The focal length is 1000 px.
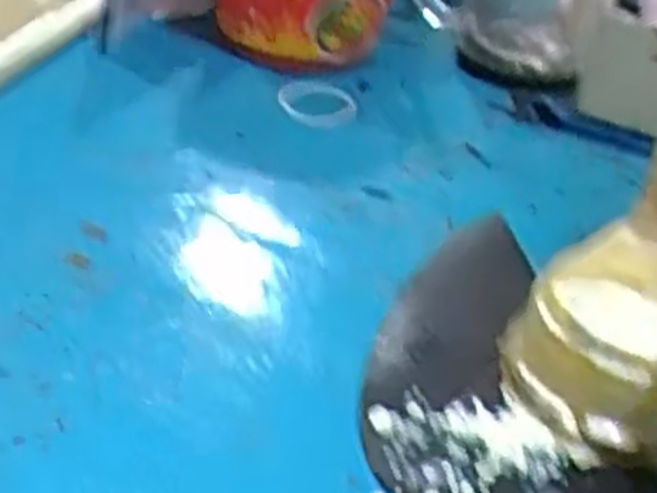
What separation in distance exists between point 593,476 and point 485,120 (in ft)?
0.90

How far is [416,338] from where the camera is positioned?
16.61 inches

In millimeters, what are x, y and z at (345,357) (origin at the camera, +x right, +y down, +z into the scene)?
(7, 45, 407)

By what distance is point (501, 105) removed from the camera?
0.61 metres

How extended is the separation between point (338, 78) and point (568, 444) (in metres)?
0.30

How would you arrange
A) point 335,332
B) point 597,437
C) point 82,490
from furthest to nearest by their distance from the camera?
point 335,332, point 597,437, point 82,490

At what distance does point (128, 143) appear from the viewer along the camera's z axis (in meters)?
0.51

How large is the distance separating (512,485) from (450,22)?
361mm

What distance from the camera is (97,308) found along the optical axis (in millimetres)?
410

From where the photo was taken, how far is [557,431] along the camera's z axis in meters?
0.38

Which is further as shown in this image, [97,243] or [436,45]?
[436,45]

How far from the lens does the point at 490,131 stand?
58.3cm

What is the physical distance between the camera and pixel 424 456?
360 mm

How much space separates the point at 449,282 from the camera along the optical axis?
1.467 feet

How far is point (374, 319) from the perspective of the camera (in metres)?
0.43

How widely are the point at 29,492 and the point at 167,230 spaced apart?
16.0 cm

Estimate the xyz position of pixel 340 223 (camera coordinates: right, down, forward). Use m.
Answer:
(0.005, -0.011, 0.484)

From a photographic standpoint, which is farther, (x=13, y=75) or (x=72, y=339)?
(x=13, y=75)

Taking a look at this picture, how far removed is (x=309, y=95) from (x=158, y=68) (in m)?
0.09

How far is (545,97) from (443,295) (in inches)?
8.85

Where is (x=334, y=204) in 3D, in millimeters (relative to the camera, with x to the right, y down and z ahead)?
(3, -21, 496)

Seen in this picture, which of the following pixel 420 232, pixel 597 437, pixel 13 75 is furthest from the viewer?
pixel 13 75

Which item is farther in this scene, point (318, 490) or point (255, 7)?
point (255, 7)
